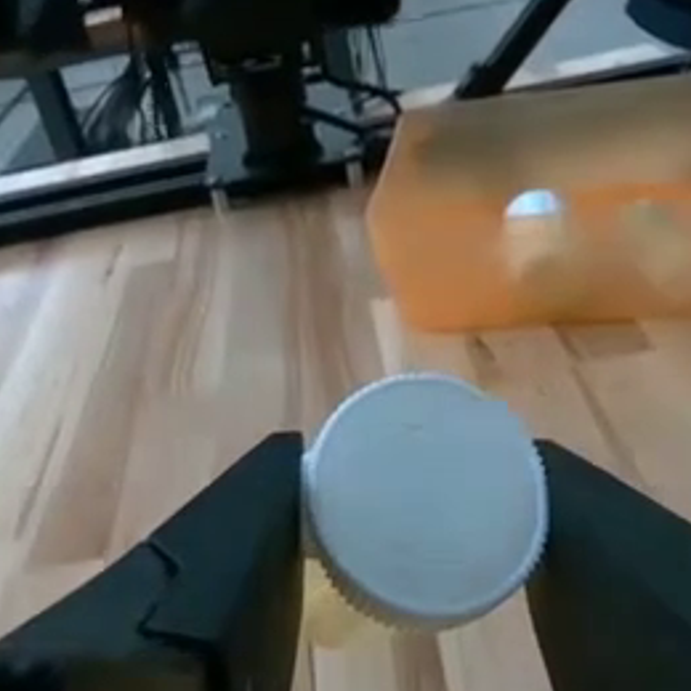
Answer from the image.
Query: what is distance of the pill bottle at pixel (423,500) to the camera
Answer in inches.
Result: Roughly 4 inches.
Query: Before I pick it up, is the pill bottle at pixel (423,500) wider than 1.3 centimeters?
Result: yep
